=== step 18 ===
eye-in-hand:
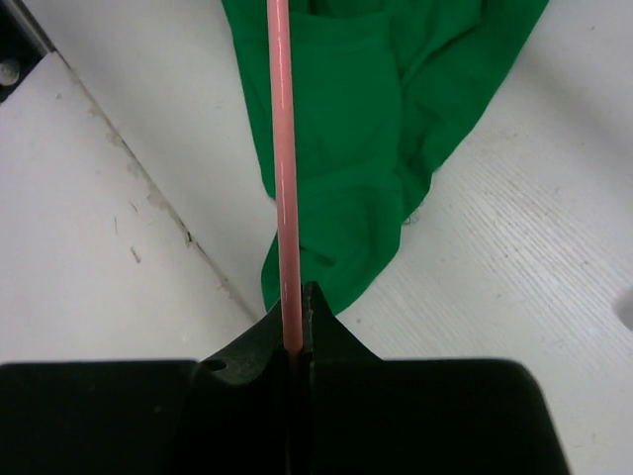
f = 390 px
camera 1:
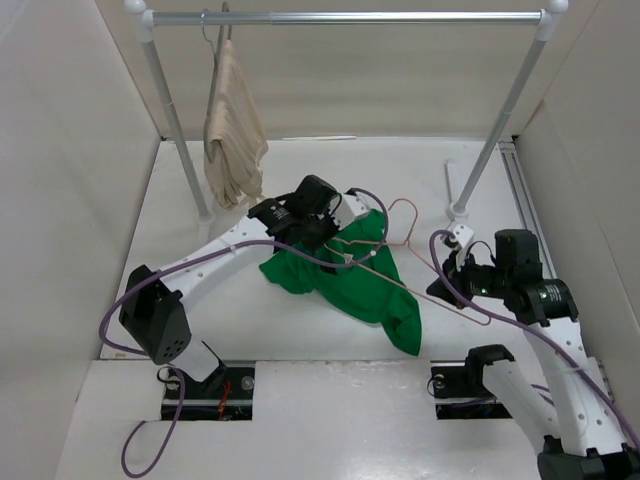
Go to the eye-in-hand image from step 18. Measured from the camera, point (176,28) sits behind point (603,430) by 9.8 cm.
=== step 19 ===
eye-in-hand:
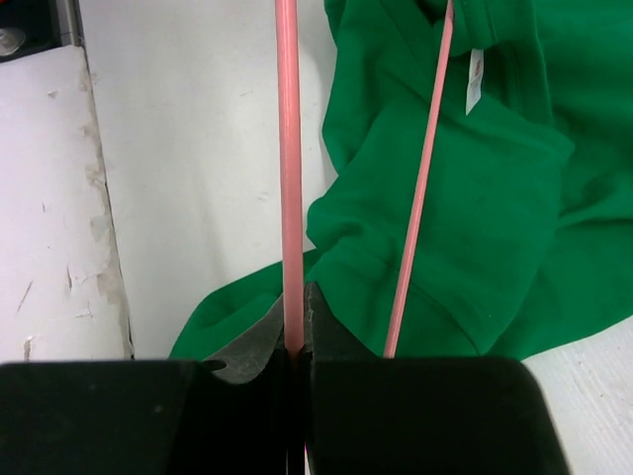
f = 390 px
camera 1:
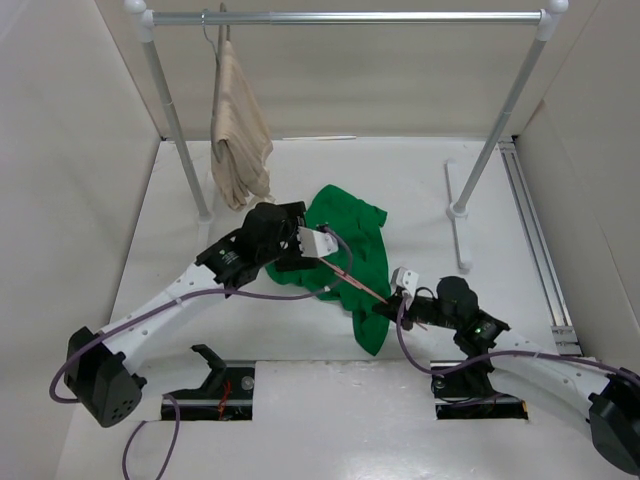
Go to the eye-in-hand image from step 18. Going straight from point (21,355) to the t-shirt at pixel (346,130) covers 39.8 cm.
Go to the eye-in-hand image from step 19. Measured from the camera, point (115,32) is 31.4 cm away.
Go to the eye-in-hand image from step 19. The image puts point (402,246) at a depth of 19.5 cm.
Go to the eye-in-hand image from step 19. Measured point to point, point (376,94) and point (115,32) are 22.8 cm apart.
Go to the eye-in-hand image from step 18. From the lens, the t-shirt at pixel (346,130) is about 28.5 cm away.
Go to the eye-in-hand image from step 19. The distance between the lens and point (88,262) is 23.6 cm.
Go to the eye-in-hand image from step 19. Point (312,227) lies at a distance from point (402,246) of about 5.0 cm.
